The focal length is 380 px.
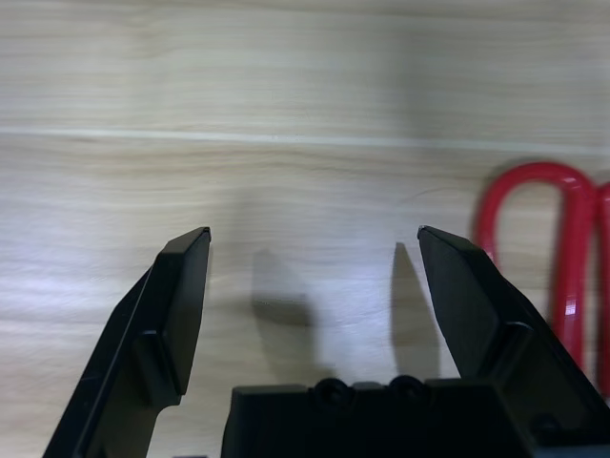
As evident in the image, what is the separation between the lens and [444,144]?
15.6cm

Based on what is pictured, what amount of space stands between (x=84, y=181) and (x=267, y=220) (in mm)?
78

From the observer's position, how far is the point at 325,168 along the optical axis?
15.5 centimetres

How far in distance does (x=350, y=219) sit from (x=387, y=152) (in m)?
0.033

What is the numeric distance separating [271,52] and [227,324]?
0.118 m

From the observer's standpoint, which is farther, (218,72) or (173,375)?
(218,72)

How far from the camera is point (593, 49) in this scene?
0.528 ft

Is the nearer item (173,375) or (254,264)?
(173,375)

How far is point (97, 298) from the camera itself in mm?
145

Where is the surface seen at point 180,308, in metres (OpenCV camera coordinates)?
(-0.029, 0.019, 0.088)

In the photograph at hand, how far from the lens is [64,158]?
156 mm

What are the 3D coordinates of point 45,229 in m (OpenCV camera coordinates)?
(-0.105, 0.000, 0.150)

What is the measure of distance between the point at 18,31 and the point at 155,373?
0.174 metres

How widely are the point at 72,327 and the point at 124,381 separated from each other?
0.094m

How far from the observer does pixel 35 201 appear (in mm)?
152

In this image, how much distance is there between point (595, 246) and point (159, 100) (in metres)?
0.190

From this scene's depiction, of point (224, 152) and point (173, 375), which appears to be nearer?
point (173, 375)

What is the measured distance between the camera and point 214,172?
0.155 m

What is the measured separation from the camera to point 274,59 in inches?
6.43

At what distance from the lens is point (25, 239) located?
0.149m

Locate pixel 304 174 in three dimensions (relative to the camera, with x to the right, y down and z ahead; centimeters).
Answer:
(0.0, -2.3, 15.4)
